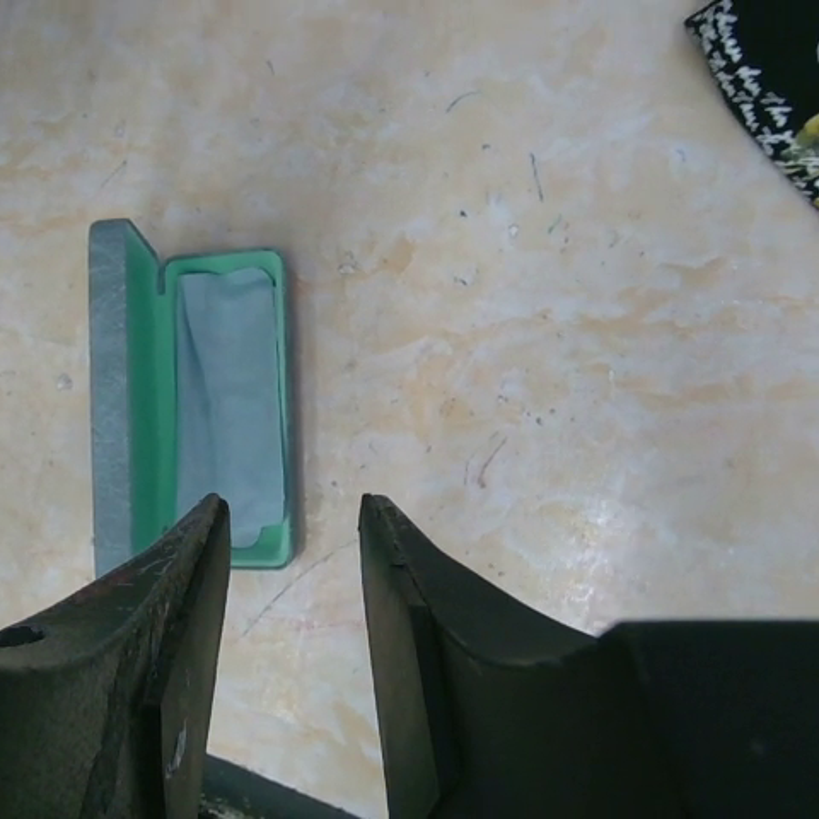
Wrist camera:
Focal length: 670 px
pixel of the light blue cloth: (229, 376)
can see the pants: Nope
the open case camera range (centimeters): 34.5
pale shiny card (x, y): Not visible
